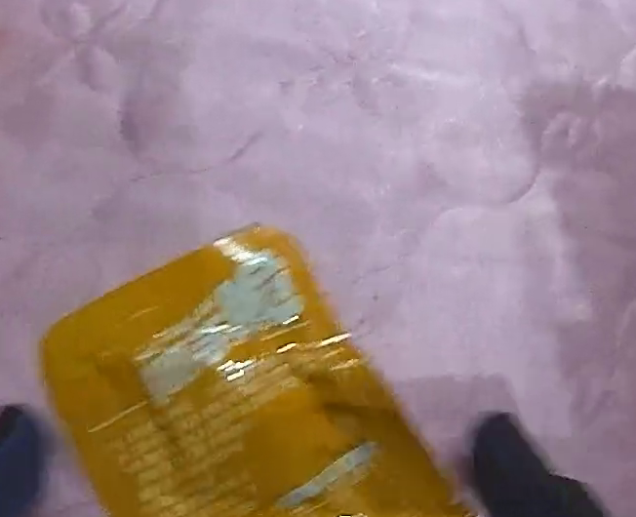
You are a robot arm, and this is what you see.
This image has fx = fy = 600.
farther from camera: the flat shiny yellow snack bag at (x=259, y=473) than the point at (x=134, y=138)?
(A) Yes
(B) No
B

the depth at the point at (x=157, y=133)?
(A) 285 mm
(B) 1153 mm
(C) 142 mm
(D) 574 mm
C

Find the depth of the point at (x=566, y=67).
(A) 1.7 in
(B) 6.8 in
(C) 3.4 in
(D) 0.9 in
B

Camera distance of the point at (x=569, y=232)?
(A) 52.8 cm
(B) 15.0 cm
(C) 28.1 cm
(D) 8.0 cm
B

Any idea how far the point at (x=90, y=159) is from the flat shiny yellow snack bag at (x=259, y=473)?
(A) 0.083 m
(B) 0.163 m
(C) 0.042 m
A

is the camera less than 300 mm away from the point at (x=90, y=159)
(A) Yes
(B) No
A

